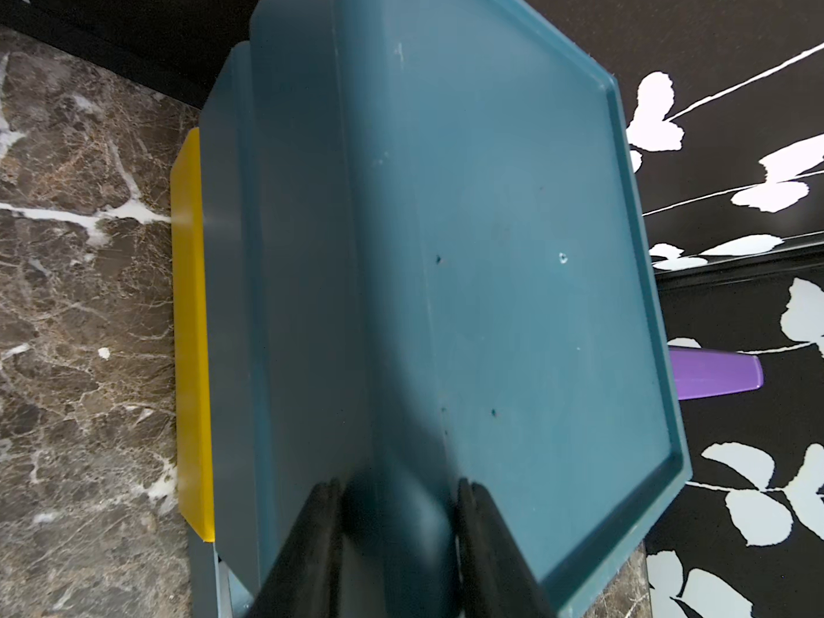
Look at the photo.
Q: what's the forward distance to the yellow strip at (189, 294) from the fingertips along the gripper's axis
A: 126 mm.
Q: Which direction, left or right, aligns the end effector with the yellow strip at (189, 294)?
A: That's left.
